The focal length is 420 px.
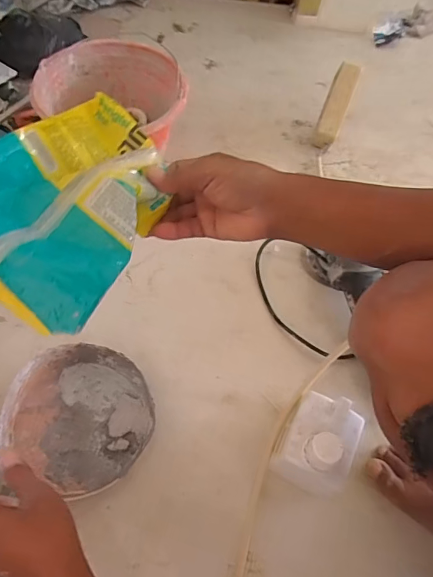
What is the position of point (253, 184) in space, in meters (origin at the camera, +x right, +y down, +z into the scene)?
(0.032, -0.090, 0.360)

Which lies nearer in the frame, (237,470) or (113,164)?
(113,164)

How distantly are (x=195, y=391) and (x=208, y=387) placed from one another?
2.0 cm

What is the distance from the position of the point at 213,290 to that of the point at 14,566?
457mm

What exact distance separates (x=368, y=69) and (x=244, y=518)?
3.541ft

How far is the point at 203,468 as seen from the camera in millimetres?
557

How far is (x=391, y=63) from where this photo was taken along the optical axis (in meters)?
1.130

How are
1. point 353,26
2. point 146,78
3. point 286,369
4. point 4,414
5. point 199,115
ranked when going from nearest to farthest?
1. point 4,414
2. point 286,369
3. point 146,78
4. point 199,115
5. point 353,26

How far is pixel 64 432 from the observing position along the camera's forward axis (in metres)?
0.539

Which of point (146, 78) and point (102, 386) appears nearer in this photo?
point (102, 386)

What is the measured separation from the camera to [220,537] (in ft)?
1.735

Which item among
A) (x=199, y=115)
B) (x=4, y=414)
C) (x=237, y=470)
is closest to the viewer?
(x=4, y=414)

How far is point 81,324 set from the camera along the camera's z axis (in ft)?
1.104

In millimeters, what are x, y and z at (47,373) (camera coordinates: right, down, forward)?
(-234, 117, 567)

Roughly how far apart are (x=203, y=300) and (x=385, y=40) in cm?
99.3

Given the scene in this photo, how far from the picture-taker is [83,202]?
345 mm

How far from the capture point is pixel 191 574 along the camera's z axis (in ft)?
1.650

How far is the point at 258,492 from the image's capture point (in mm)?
554

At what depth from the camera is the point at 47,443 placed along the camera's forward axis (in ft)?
1.724

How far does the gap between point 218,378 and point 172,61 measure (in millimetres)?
567

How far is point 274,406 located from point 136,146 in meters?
0.402

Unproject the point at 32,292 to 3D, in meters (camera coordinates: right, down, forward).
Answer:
(-0.145, 0.003, 0.322)

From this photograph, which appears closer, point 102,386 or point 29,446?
point 29,446
